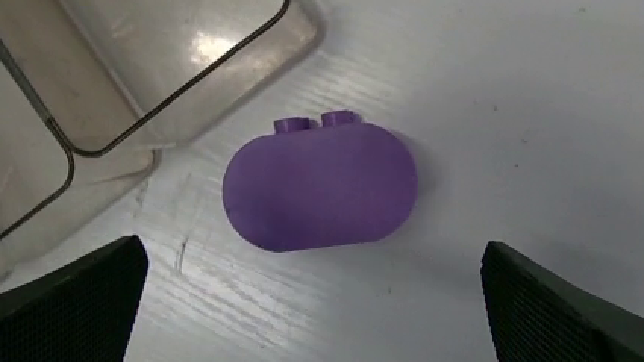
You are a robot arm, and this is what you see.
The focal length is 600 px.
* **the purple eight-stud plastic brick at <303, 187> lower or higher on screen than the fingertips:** Higher.
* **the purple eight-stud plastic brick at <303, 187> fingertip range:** 4.3 cm.
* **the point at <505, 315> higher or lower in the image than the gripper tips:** Lower.
